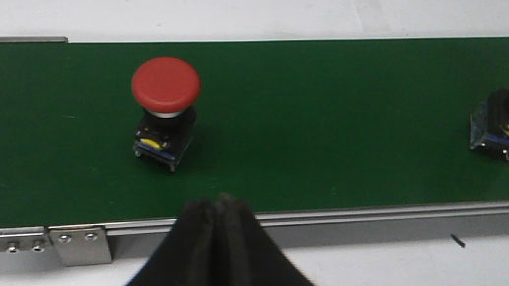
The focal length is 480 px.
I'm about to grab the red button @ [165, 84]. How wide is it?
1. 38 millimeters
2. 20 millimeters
1

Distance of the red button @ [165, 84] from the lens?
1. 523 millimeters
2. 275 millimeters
2

